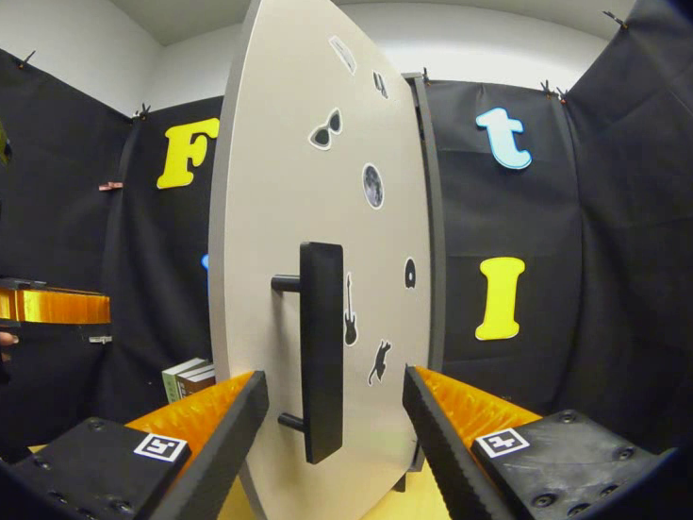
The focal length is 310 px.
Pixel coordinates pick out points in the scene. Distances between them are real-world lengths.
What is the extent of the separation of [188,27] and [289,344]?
226.0 centimetres

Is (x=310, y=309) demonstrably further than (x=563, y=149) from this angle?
No

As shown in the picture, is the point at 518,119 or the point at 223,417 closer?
the point at 223,417

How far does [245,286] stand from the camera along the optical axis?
0.481 feet

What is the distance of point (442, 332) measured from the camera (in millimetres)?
411

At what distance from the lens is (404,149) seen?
0.359 meters

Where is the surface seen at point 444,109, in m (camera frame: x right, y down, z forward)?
(0.347, -0.572, 0.879)

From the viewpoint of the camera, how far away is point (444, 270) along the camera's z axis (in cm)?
41.1

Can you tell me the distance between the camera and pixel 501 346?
88.4cm

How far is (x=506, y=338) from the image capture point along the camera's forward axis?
0.881 meters

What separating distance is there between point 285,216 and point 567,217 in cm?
104.6

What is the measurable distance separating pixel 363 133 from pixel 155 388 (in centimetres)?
125.8

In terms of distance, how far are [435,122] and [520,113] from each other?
357 millimetres

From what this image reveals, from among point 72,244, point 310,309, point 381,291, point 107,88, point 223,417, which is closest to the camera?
point 223,417

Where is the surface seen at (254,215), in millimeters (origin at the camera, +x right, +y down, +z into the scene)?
(-49, -26, 153)

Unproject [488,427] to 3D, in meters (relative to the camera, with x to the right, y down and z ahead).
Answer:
(0.052, 0.069, 0.086)

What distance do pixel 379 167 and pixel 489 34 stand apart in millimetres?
1546

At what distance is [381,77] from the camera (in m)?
0.328

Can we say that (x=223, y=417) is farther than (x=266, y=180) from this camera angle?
No

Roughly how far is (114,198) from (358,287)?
121.2cm

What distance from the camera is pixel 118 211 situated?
0.934m

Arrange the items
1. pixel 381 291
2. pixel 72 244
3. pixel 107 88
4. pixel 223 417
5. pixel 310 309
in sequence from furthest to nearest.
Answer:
pixel 107 88 > pixel 72 244 > pixel 381 291 > pixel 310 309 > pixel 223 417

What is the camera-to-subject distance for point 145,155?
37.79 inches
